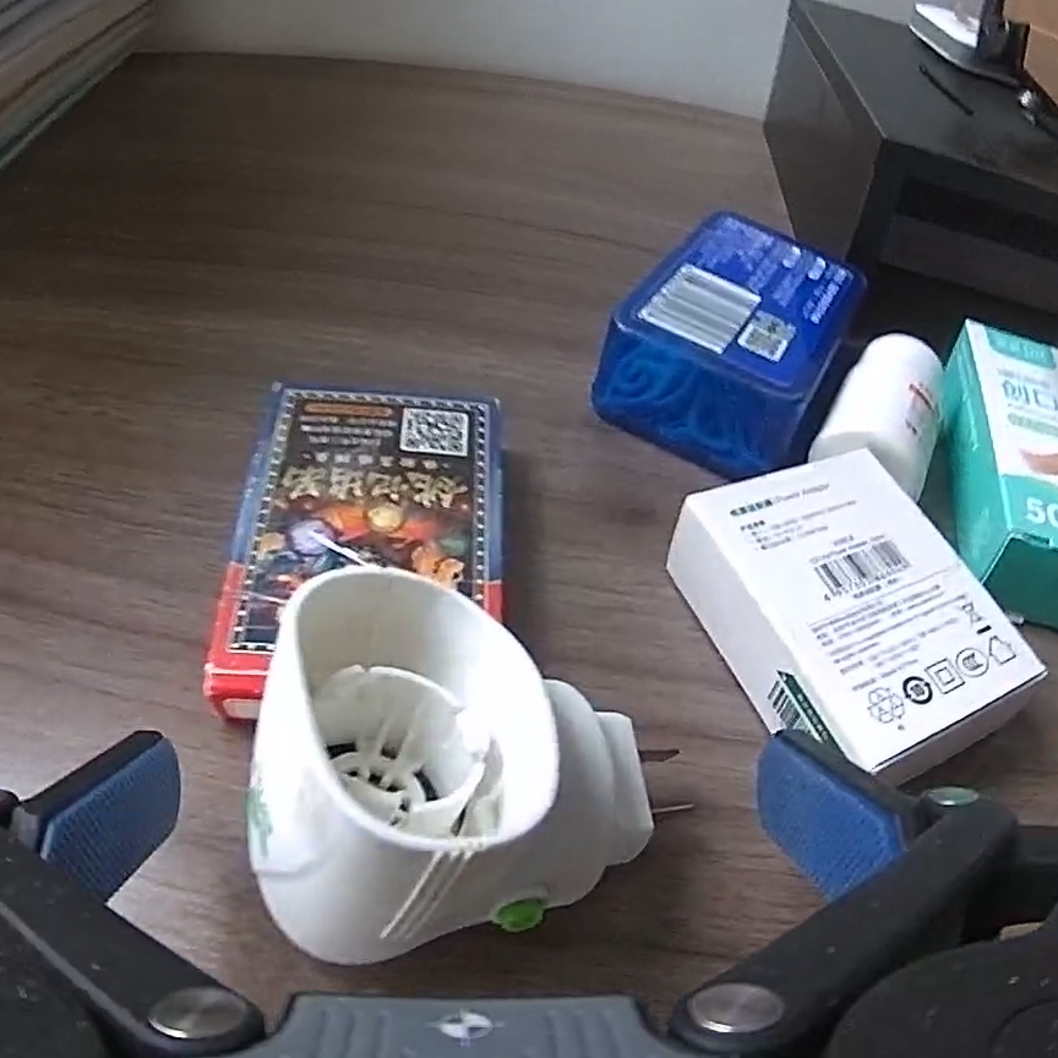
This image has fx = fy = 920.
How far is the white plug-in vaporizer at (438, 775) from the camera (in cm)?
13.2
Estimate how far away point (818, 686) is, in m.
0.171
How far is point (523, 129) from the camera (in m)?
0.394
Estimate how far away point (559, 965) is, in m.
0.155
